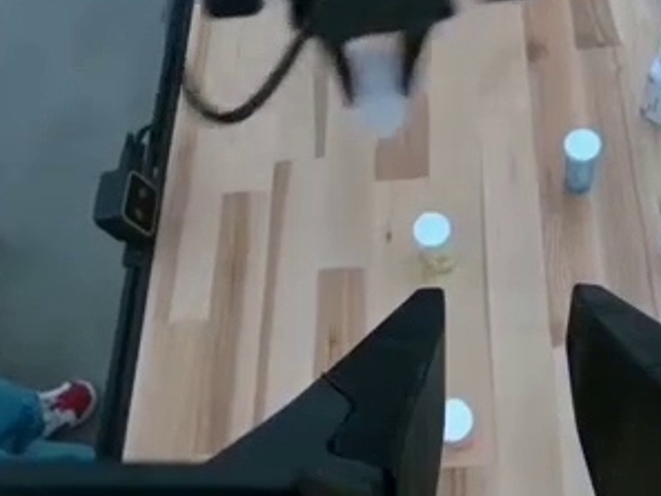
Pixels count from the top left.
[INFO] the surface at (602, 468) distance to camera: 87 millimetres
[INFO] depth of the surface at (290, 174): 630 millimetres
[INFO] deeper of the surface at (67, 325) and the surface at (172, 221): The surface at (67, 325)
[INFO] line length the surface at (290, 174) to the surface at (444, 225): 173 millimetres
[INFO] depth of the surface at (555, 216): 552 millimetres
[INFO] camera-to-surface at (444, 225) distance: 508 millimetres
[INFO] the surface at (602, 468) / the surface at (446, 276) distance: 475 millimetres
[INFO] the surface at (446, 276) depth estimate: 559 millimetres
